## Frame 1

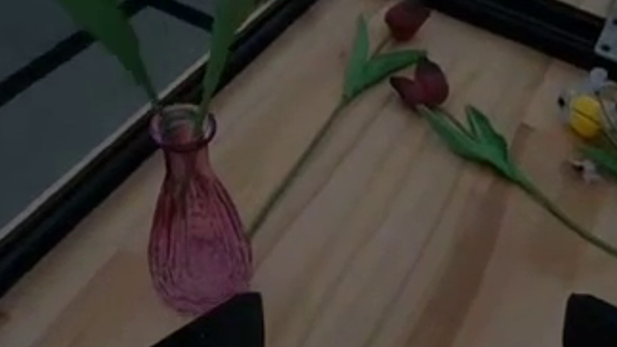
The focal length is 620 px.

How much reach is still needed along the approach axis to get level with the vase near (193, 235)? 25.4 centimeters.
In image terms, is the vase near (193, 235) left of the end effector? Yes.
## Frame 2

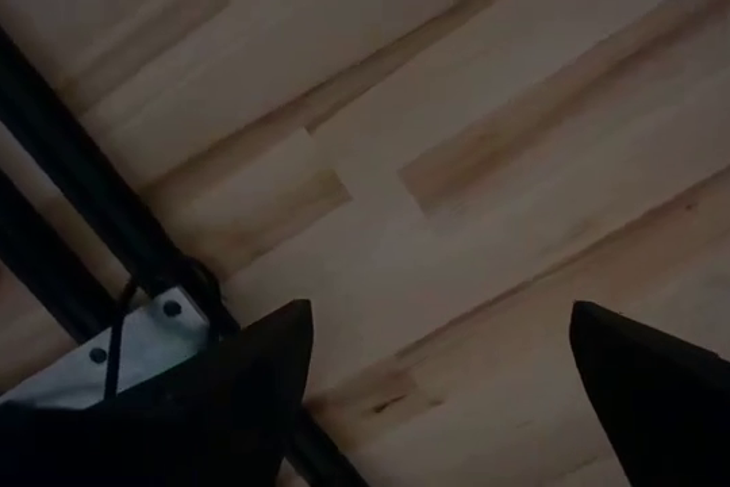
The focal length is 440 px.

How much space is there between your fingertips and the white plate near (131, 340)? 21.7 centimeters.
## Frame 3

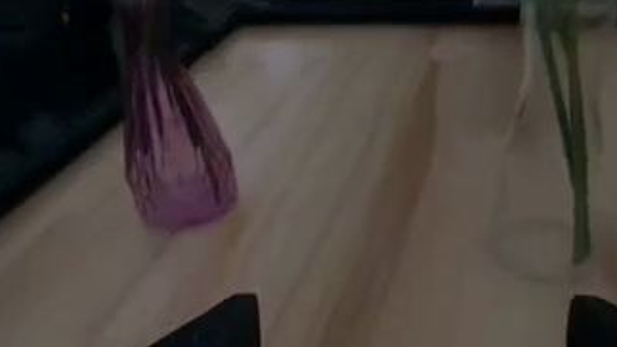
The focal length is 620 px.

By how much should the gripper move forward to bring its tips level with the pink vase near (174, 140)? 27.8 centimeters.
